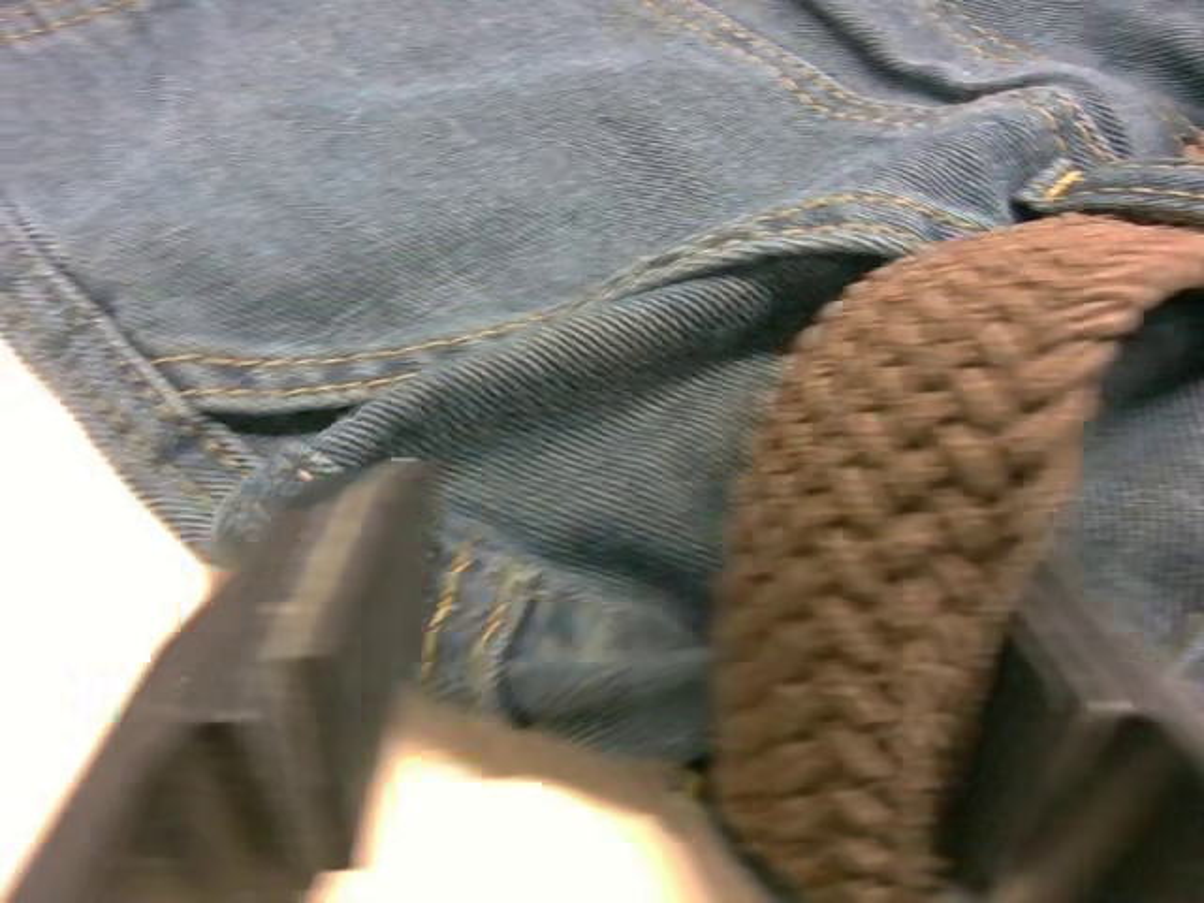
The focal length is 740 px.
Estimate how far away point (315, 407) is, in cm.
10.9
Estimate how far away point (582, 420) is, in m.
0.10
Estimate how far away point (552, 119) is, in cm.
13.4
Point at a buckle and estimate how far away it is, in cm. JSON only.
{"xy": [222, 789], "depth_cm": 5.5}
